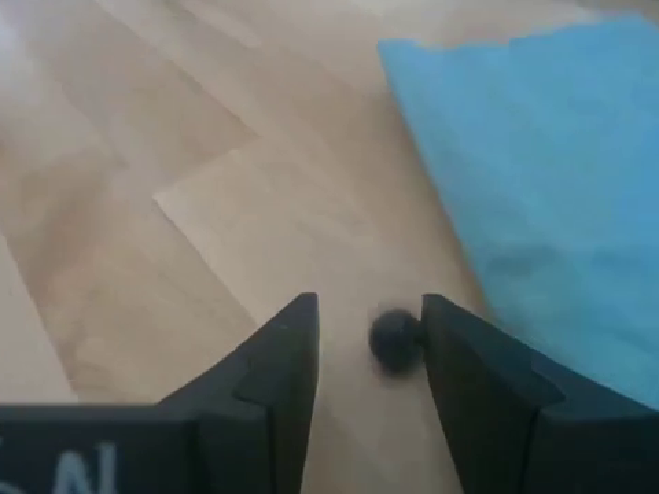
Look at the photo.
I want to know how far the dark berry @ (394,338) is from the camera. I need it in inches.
4 in
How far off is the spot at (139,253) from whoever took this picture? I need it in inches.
6 in
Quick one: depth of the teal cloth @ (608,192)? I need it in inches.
5 in
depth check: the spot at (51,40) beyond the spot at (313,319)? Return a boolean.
true
